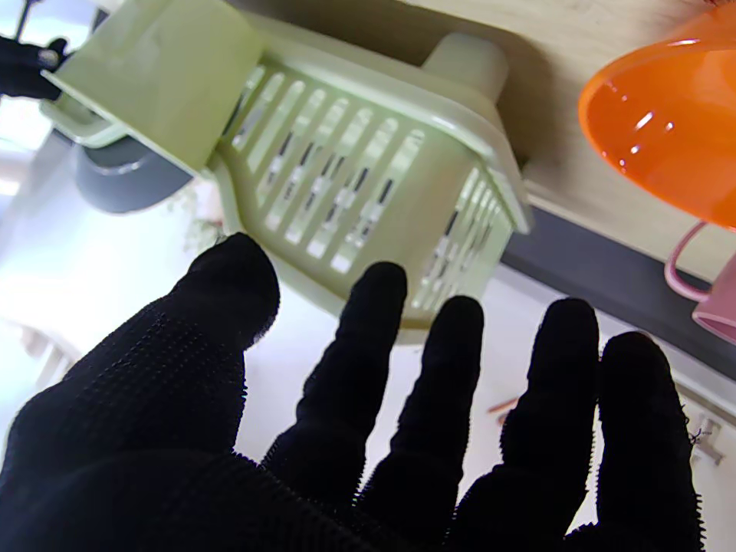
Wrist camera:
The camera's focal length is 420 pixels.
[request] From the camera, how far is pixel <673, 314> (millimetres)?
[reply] 512
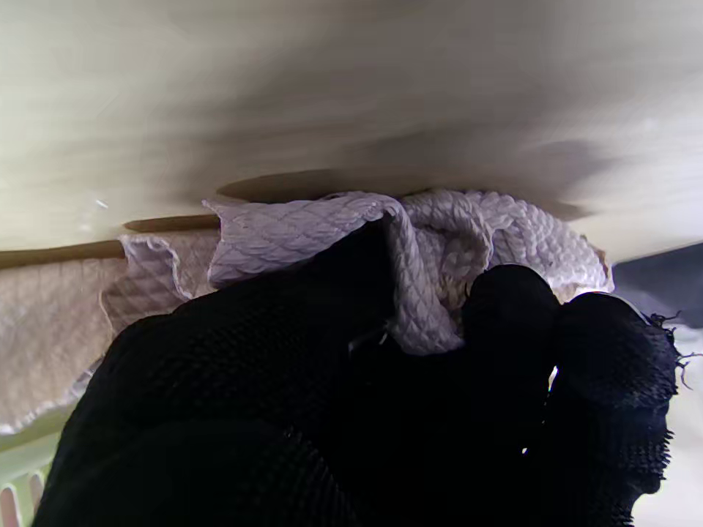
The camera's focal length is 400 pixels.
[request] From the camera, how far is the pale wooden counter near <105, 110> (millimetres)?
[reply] 45
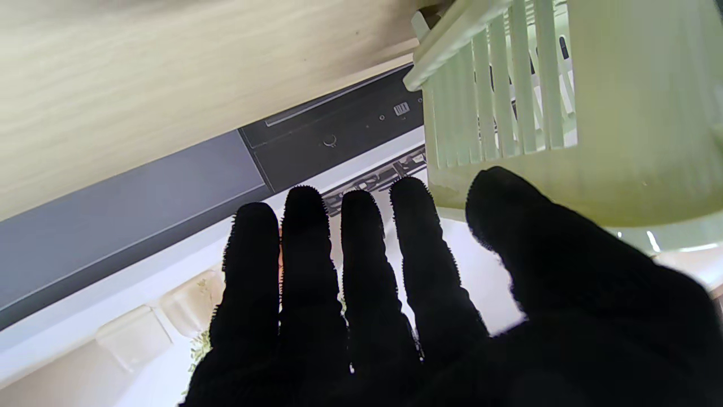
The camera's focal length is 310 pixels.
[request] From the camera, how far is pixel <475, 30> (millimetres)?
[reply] 224
